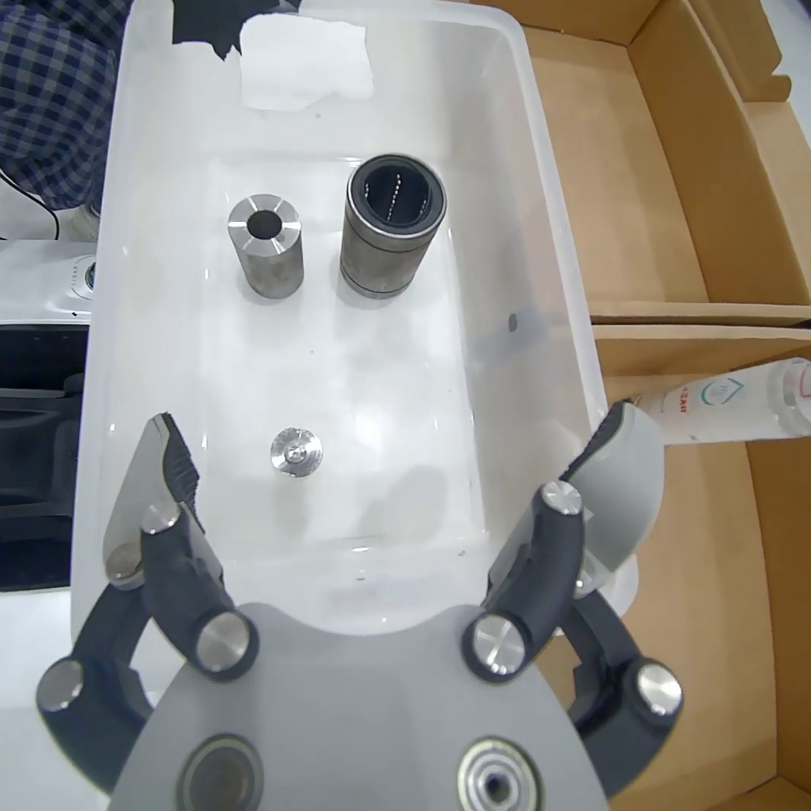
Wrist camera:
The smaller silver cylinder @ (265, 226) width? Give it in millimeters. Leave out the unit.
35

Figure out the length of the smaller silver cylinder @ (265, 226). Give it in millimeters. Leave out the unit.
59

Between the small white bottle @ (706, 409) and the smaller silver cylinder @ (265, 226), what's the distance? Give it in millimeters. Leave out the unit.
271

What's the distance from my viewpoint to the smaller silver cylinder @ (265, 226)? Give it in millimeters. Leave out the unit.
200

